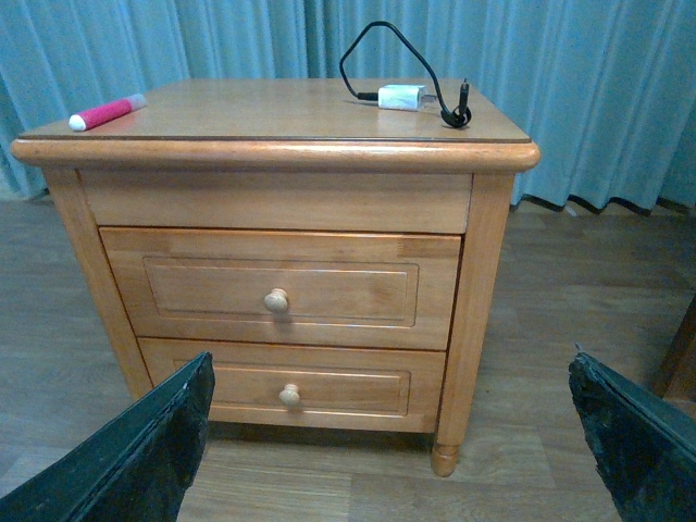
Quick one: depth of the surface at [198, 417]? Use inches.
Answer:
~3.5 inches
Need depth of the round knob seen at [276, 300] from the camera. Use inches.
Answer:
~17.7 inches
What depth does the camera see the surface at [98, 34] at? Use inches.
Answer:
~50.9 inches
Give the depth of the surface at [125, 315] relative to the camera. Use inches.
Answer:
~19.8 inches
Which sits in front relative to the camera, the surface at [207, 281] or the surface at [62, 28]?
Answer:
the surface at [207, 281]
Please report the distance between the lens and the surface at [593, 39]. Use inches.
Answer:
~45.2 inches
